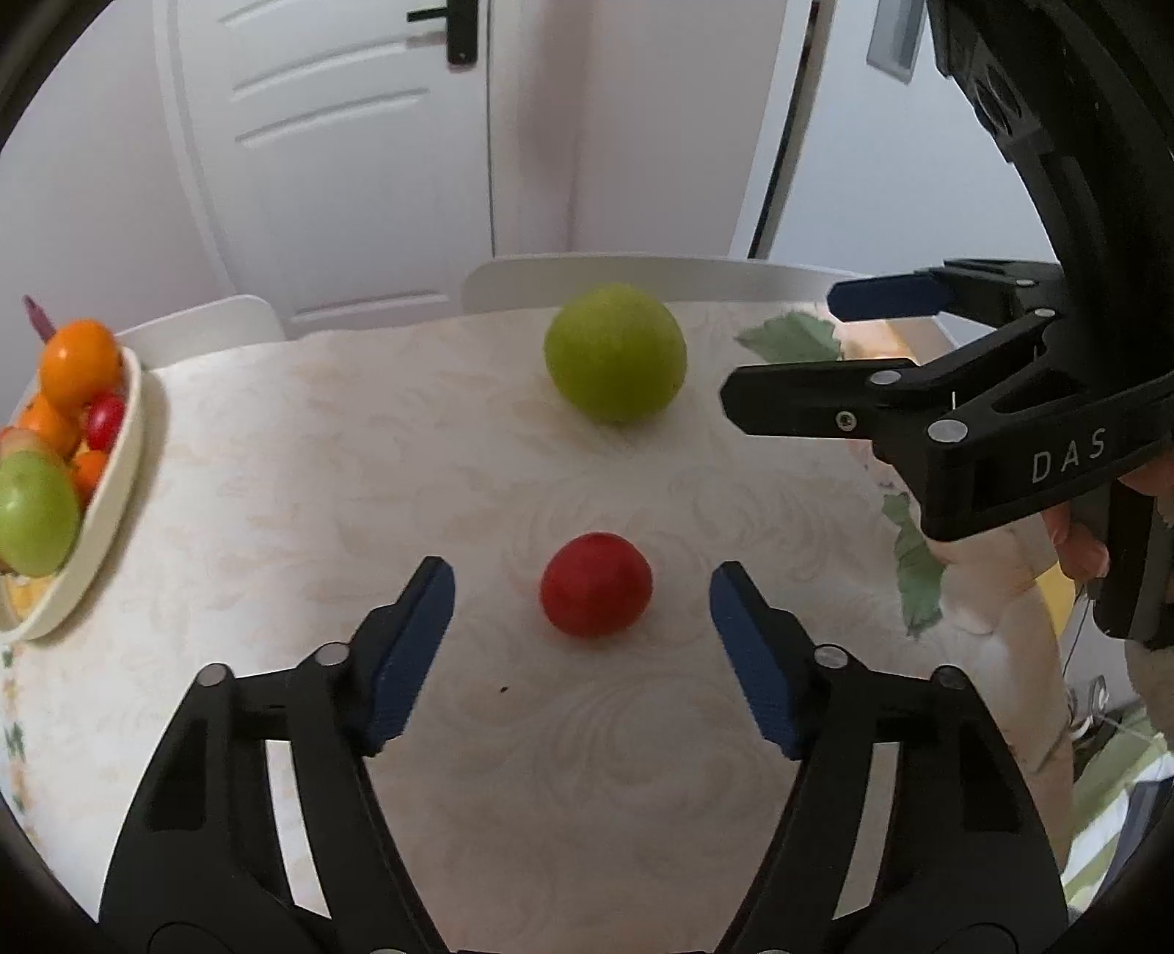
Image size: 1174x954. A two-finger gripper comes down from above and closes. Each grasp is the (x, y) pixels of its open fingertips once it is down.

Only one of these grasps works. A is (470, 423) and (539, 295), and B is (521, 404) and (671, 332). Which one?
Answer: B

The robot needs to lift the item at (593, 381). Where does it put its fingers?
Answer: [[516, 368], [696, 357]]

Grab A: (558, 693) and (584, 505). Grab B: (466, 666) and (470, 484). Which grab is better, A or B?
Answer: A

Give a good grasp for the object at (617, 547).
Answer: [[511, 572], [679, 616]]

